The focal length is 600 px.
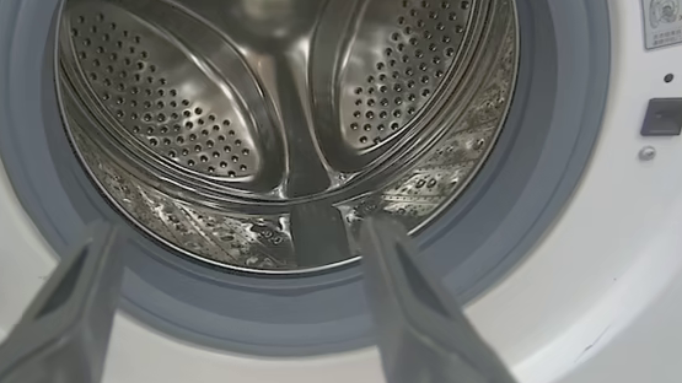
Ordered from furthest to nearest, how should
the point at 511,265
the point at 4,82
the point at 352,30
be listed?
the point at 352,30 → the point at 511,265 → the point at 4,82

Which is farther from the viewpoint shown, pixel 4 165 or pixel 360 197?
pixel 360 197

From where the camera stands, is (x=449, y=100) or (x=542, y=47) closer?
(x=542, y=47)

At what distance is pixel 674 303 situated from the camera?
1.373 feet

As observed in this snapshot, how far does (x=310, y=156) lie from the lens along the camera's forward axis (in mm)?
796

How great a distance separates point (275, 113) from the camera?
76.0cm

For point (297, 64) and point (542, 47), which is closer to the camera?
point (542, 47)

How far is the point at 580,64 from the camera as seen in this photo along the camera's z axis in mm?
351

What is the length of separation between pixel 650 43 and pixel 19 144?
0.355 metres

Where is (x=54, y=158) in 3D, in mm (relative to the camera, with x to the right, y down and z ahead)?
(-171, -19, 345)

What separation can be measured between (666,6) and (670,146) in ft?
0.279

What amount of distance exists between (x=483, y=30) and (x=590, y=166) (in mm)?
393

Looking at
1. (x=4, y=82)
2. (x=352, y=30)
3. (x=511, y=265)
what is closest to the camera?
(x=4, y=82)

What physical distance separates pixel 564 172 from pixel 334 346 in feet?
0.612

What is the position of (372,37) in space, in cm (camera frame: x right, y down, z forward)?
(3.5, -18.3, 73.9)

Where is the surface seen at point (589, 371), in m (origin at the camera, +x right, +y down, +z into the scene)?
(0.167, 0.123, 0.437)

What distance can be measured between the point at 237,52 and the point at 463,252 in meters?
0.412

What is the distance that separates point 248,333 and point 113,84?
0.432 m

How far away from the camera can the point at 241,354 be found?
0.424m

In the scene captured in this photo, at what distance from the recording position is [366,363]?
1.441 ft

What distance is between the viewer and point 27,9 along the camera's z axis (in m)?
0.294

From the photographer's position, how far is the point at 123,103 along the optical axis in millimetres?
726

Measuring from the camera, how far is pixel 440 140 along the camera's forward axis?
30.09 inches
